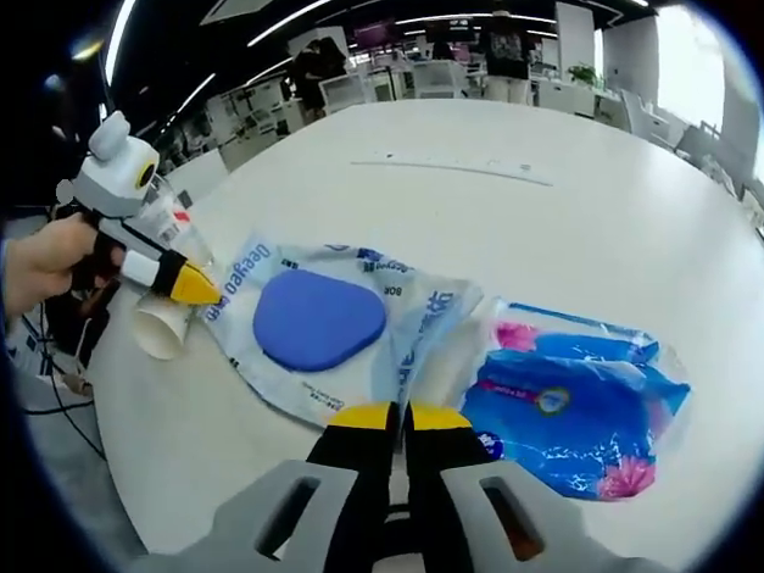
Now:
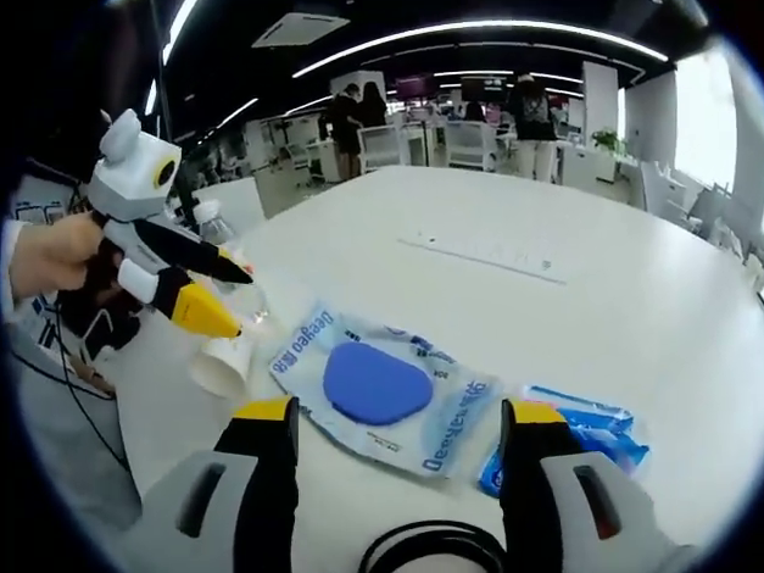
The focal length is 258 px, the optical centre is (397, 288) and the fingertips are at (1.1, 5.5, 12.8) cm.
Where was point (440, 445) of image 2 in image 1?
[393, 390]
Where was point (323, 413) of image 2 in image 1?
[251, 365]
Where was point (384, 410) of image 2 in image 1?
[324, 350]
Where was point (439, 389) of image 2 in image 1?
[391, 311]
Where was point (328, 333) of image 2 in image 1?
[264, 267]
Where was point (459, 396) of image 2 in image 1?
[419, 317]
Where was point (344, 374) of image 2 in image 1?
[277, 311]
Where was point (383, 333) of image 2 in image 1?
[324, 253]
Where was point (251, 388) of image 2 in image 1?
[189, 344]
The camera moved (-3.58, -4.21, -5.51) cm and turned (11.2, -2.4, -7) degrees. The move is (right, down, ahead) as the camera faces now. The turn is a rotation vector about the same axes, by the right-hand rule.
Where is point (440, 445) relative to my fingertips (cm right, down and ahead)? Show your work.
In image 1: (393, 390)
Lens distortion: too large to triangulate
Estimated depth ≈ 16.5 cm
Right of the camera ≈ 3.2 cm
Down from the camera ≈ 11.7 cm
From the fingertips = (right, down, depth) − fingertips = (3.2, 11.7, 16.5) − (1.1, 5.5, 12.8) = (2.1, 6.2, 3.7) cm
Would closing now pinch that exact spot? no
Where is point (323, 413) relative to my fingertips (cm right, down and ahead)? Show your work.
In image 1: (251, 365)
Lens distortion: too large to triangulate
Estimated depth ≈ 19.8 cm
Right of the camera ≈ -6.4 cm
Down from the camera ≈ 10.8 cm
From the fingertips = (right, down, depth) − fingertips = (-6.4, 10.8, 19.8) − (1.1, 5.5, 12.8) = (-7.5, 5.3, 7.0) cm
Would closing now pinch that exact spot? no
